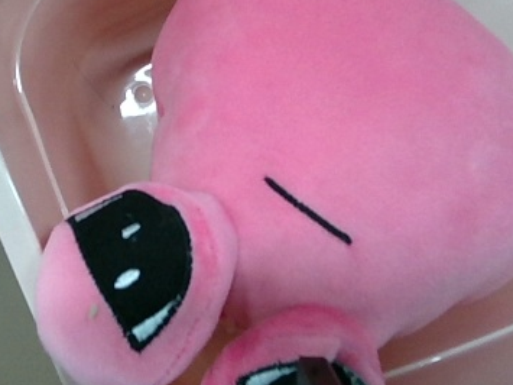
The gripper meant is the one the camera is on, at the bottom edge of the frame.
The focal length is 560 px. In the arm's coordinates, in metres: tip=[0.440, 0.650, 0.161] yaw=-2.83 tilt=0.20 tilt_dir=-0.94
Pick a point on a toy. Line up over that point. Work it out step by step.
Toy: at (356, 177)
Where the gripper would land: (138, 368)
Error right in the picture ≈ 0.071 m
Error up in the picture ≈ 0.056 m
Picture right, in the arm's axes = (cos(yaw), sin(yaw)) = (cos(-2.83), sin(-2.83)) = (-0.952, -0.307)
Picture up, in the arm's axes = (-sin(yaw), cos(yaw)) = (0.307, -0.952)
Move = error right × picture right + error up × picture up = 0.071 × (-0.952, -0.307) + 0.056 × (0.307, -0.952) = (-0.050, -0.075) m
Goal = tip + move = (0.440, 0.650) + (-0.050, -0.075) = (0.390, 0.575) m
Distance to move = √((-0.050)² + (-0.075)²) = 0.090 m
Lined up already (within 0.02 m)? 0.090 ≥ 0.02, so no
